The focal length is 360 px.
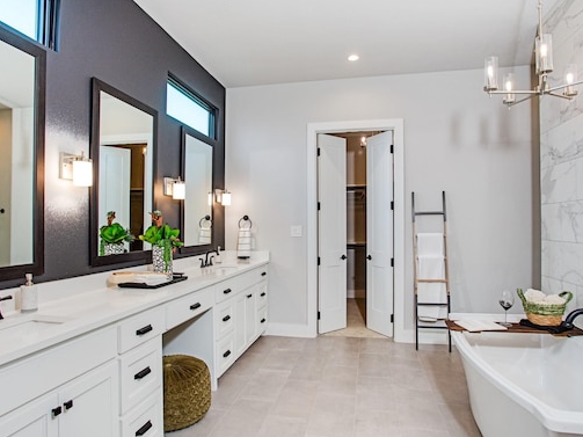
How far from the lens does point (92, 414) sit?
5.03ft

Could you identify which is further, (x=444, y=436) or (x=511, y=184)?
(x=511, y=184)

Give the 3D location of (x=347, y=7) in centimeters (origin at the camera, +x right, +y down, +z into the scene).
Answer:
(43, -163, 284)

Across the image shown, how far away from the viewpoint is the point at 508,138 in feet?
12.7

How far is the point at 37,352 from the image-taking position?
1.29m

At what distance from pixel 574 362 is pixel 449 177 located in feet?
7.09

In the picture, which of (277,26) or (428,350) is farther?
(428,350)

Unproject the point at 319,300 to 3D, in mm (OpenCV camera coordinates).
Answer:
(330, 981, 4305)

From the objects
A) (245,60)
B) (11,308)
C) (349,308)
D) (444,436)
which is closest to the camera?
(11,308)

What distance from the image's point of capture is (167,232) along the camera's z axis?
2.66 m

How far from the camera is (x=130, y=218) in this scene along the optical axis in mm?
2606

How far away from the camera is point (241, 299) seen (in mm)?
3367

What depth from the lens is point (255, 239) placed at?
437cm

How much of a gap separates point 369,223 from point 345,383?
2.04 m

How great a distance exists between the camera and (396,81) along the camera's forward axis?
4.11m

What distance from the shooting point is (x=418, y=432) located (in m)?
2.27

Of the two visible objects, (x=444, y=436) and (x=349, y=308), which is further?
(x=349, y=308)

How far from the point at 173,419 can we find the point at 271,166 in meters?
2.88

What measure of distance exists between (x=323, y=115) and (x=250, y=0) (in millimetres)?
1726

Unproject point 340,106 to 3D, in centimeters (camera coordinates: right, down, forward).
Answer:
(56, -130, 423)

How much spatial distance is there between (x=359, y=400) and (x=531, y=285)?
93.9 inches

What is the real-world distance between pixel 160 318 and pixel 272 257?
233 cm

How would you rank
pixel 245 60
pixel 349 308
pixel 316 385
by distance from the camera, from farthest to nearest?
pixel 349 308 > pixel 245 60 > pixel 316 385
